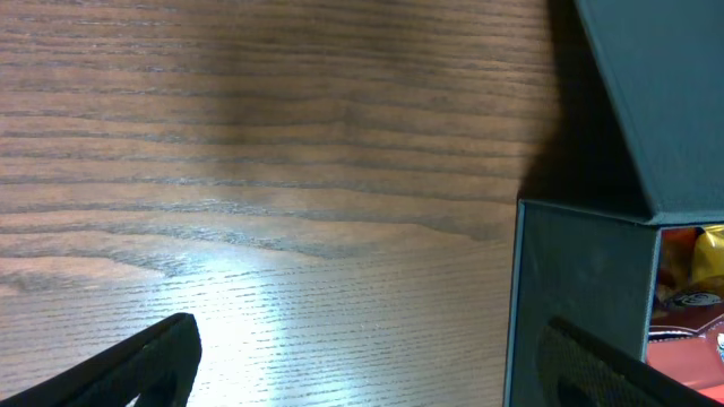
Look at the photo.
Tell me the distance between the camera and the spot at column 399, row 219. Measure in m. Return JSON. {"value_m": 0.199}
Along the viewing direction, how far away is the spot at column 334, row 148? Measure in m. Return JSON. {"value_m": 0.185}
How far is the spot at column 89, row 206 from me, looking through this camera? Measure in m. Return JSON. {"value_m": 0.165}
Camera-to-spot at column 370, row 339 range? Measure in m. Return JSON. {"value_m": 0.205}
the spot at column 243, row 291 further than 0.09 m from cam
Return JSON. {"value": true}
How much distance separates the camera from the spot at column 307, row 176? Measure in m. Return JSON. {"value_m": 0.185}
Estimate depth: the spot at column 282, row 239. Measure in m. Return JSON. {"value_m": 0.186}
